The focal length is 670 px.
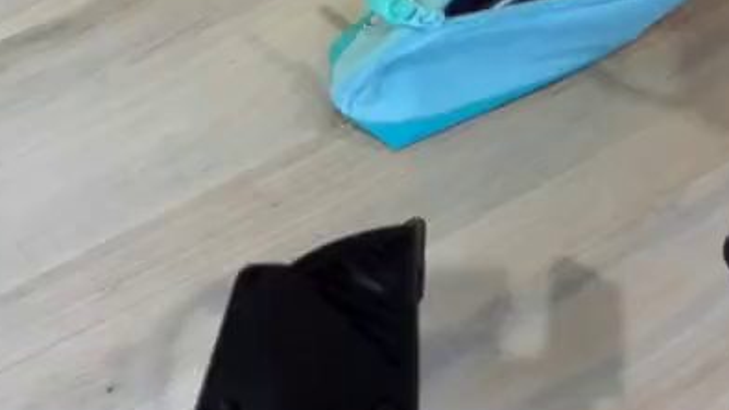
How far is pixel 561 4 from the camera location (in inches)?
12.71

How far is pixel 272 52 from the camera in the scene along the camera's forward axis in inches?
16.43

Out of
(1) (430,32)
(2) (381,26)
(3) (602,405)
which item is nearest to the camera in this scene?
(1) (430,32)

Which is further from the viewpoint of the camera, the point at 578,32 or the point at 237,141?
the point at 237,141

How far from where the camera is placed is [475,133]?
413mm

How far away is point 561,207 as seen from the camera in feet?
1.338

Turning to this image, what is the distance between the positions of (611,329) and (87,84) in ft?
1.133

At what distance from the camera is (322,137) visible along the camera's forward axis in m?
0.410

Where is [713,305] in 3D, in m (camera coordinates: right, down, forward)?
(0.216, 0.063, 0.401)

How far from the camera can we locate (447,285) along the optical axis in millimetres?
399

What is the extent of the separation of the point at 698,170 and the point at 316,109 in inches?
9.67

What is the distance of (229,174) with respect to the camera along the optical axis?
15.95 inches

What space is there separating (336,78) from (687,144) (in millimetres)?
229

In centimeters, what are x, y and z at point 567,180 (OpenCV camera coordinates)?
(12.7, -1.6, 41.1)

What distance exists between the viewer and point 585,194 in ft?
1.343

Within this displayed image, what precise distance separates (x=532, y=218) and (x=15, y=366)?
30.3cm

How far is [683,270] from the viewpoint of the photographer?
1.325ft

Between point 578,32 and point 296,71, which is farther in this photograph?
point 296,71

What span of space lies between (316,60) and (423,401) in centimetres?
21.4

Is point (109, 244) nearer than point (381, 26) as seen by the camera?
No

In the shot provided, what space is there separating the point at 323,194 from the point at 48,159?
0.158m

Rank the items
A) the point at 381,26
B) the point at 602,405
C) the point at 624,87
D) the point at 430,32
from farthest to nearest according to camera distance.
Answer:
the point at 624,87 > the point at 602,405 > the point at 381,26 > the point at 430,32

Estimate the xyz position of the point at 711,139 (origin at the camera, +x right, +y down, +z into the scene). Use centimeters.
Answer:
(22.5, -4.2, 41.7)
